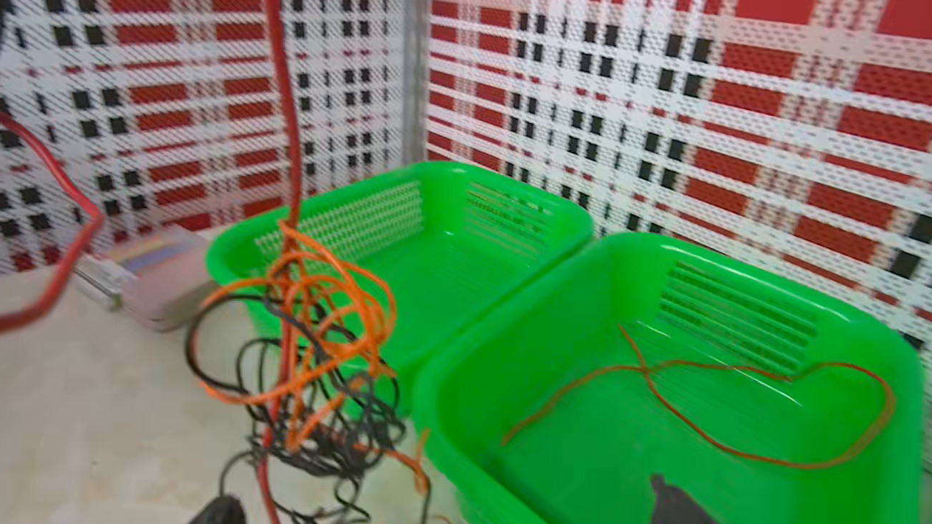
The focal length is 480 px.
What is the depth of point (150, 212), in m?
0.70
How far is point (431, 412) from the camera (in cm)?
30.5
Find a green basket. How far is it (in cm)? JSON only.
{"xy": [553, 492], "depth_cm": 36.6}
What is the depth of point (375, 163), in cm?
90.2
